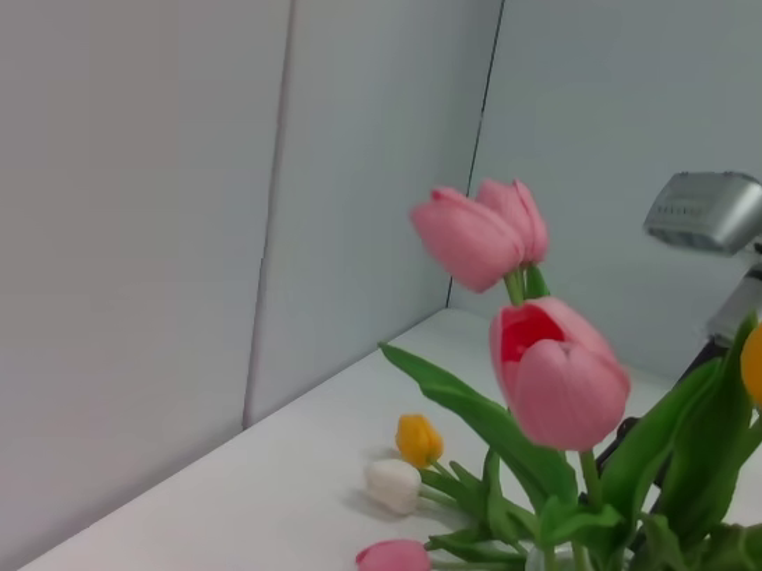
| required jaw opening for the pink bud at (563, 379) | 3.0 cm |
